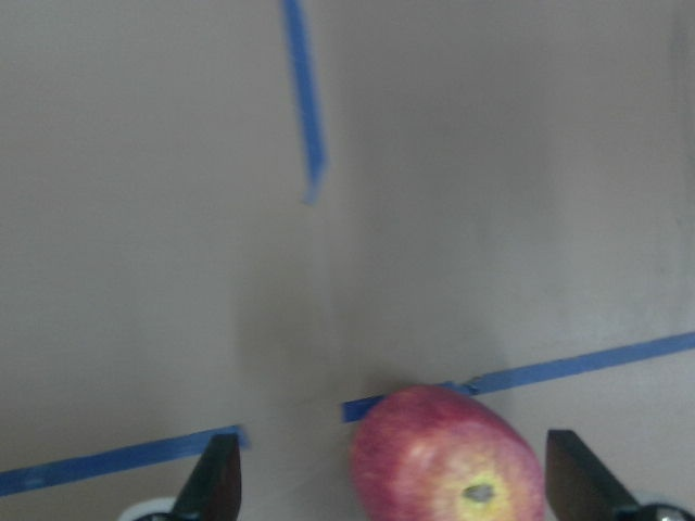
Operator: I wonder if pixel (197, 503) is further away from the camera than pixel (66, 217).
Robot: No
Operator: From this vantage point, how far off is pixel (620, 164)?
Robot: Around 28.0 centimeters.
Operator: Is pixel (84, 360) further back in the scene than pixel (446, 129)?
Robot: No
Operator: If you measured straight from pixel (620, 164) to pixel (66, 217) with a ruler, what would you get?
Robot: About 28.0 centimeters.
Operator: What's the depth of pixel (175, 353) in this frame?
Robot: Roughly 22.2 centimeters from the viewpoint.
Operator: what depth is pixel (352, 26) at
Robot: Close to 23.9 centimeters.
